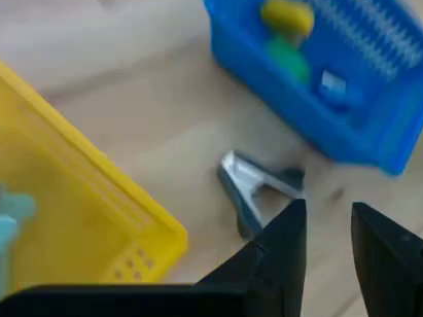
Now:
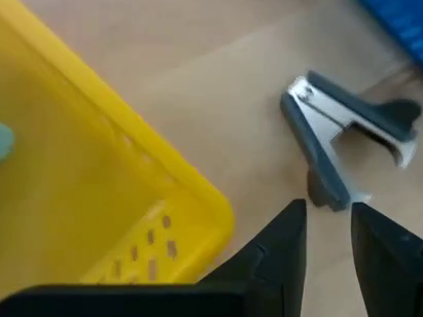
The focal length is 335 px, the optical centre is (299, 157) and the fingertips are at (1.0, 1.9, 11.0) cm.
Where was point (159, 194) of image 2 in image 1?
[132, 236]
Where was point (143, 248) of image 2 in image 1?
[125, 270]
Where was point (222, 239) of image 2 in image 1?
[181, 254]
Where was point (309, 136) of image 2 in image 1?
[235, 192]
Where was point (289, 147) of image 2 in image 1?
[223, 201]
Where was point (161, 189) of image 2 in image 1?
[134, 233]
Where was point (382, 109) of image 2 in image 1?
[283, 172]
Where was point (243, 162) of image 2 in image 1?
[192, 213]
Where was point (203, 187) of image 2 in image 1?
[171, 223]
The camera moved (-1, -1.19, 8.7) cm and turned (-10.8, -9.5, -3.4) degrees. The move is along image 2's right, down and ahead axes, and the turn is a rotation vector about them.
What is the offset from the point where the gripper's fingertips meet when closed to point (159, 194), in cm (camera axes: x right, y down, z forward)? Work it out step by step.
Same point in image 1: (132, 236)
Lens distortion: small
With the camera's turn undone = (132, 236) rotated by (10.8, 9.5, 3.4) degrees = (197, 161)
Disparity in x = 197 - 159 = 38 px
Pixels from centre = 197 - 299 = -102 px
Depth = (focal length * move right - pixels from centre * move ahead) / disparity = (335 * (-1) - (-102) * 8.7) / 38 = (-335 - (-887.4)) / 38 = 552.4 / 38 = 14.5 cm
Right of the camera = (x - centre x) * depth / focal length = (159 - 299) * 14.5 / 335 = -6.1 cm
Down from the camera = (y - centre y) * depth / focal length = (194 - 157) * 14.5 / 335 = 1.6 cm
From the fingertips = (right, down, depth) - fingertips = (-6.1, 1.6, 14.5) - (1.0, 1.9, 11.0) = (-7.1, -0.3, 3.5) cm
If I closed now, would that point be between the fingertips? no
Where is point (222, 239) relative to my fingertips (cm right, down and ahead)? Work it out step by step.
Same point in image 1: (181, 254)
Lens distortion: small
With the camera's turn undone = (181, 254) rotated by (10.8, 9.5, 3.4) degrees = (240, 181)
Disparity in y = 181 - 239 = -58 px
Pixels from centre = 181 - 157 = 24 px
Depth = (focal length * move down - pixels from centre * move ahead) / disparity = (335 * (-1.19) - 24 * 8.7) / (-58) = (-398.65 - 208.8) / (-58) = -607.45 / (-58) = 10.5 cm
Right of the camera = (x - centre x) * depth / focal length = (222 - 299) * 10.5 / 335 = -2.4 cm
Down from the camera = (y - centre y) * depth / focal length = (239 - 157) * 10.5 / 335 = 2.6 cm
From the fingertips = (right, down, depth) - fingertips = (-2.4, 2.6, 10.5) - (1.0, 1.9, 11.0) = (-3.4, 0.7, -0.5) cm
If I closed now, would that point be between the fingertips? maybe
